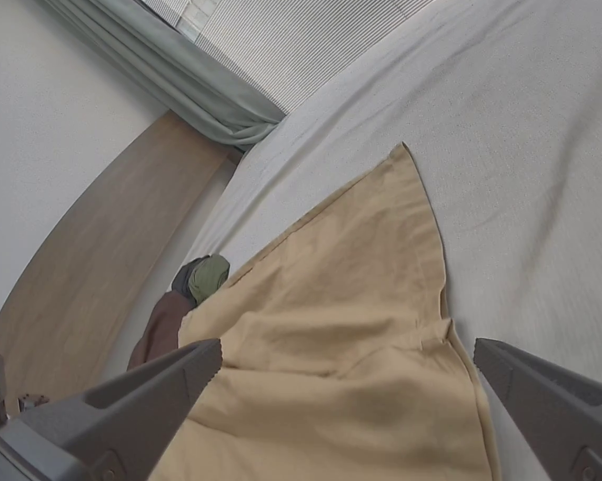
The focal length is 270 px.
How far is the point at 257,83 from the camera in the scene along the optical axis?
121.9 centimetres

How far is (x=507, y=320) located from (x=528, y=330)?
1.3 cm

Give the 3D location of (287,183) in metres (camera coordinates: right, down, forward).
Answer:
(-0.030, -0.118, 0.562)

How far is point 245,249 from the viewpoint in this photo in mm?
541

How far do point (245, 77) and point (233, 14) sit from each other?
30.7cm

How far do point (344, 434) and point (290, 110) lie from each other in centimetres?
136.5

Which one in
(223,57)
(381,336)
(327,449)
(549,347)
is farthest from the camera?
(223,57)

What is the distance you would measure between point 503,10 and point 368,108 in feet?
0.964

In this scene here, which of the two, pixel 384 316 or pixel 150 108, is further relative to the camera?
pixel 150 108

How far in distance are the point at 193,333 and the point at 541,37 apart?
0.601 meters

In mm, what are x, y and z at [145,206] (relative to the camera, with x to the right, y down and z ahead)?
(-642, -123, 1060)

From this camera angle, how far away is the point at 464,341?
0.447 feet

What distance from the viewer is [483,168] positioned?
181 mm

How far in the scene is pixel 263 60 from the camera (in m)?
1.120

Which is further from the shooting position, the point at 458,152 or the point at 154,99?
the point at 154,99

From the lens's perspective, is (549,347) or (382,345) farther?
(382,345)

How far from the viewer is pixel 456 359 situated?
121 millimetres

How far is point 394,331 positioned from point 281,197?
0.402 meters

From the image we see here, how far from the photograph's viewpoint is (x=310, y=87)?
1.174 metres

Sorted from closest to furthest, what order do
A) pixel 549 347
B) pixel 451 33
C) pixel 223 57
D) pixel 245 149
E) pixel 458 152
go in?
pixel 549 347
pixel 458 152
pixel 451 33
pixel 223 57
pixel 245 149

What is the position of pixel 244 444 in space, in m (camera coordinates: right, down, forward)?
(-0.060, 0.197, 0.234)

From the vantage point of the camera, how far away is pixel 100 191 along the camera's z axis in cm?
96.5

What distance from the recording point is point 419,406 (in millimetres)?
114
